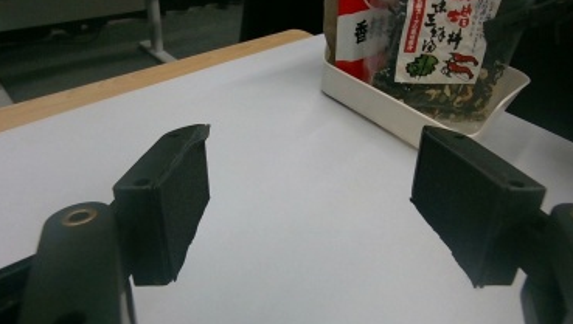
Which of the two, point (531, 307) or point (291, 193), is further from the camera? Tell me briefly.
Point (291, 193), by depth.
Quick one: point (199, 154) nearer the lens than point (556, 2)?
yes
Tell me how far it is between point (531, 307) and point (199, 154). Roughly is fine. Tell me briefly.
Straight line: 89 millimetres.
What's the camera depth reading for point (221, 163)? Roughly is fine. Tell me briefly.
About 347 millimetres from the camera.
i need the depth for point (93, 180)
Roughly is fine. Tell me briefly.
Depth: 304 millimetres.
What's the camera's distance to point (187, 34)? Roughly is fine. Tell me briefly.
Depth: 2172 millimetres.
